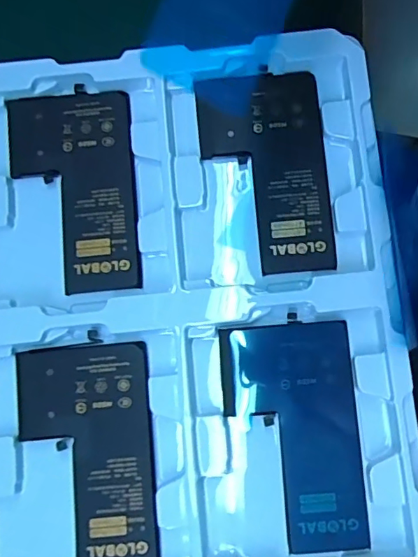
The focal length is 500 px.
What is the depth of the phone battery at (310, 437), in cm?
24.4
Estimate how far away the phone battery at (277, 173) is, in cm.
26.2
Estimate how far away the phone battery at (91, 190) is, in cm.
26.2
